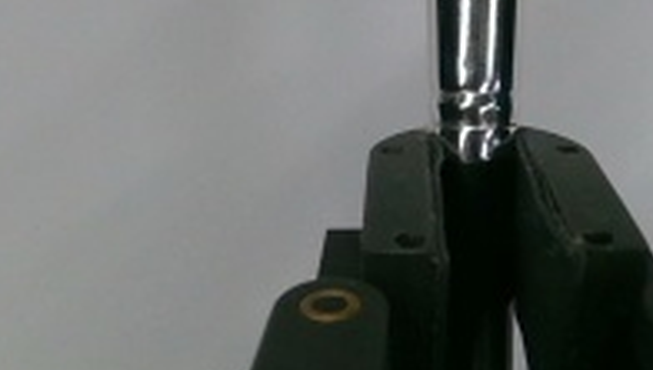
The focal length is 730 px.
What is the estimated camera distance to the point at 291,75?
188 mm

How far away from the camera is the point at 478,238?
0.283 ft

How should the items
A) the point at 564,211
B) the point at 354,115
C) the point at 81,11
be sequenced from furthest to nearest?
the point at 81,11
the point at 354,115
the point at 564,211

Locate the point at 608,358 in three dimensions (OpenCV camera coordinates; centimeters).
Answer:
(2.9, 1.8, 7.2)

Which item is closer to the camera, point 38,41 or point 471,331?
point 471,331

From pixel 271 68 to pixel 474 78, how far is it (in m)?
0.112

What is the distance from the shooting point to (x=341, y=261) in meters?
0.084

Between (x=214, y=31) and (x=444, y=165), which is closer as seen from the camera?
(x=444, y=165)

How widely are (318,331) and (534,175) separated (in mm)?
33

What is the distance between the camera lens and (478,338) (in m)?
0.087

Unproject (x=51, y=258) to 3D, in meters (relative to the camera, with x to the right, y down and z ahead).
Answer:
(-0.068, 0.018, 0.189)

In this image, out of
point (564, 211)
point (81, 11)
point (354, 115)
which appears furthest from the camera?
point (81, 11)

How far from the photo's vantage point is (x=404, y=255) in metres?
0.072

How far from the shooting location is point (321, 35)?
7.44 inches

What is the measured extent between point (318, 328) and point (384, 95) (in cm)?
12.2

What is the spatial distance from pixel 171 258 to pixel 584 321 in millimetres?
130

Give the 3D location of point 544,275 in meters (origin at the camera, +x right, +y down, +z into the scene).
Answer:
(0.024, 0.010, 0.077)

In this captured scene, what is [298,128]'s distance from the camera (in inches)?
7.28

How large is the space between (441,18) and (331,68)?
10.4 cm

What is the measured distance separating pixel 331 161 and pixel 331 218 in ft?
0.047

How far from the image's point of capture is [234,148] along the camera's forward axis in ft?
0.613

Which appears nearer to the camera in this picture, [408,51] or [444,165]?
[444,165]

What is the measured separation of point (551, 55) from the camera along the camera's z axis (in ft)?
0.580
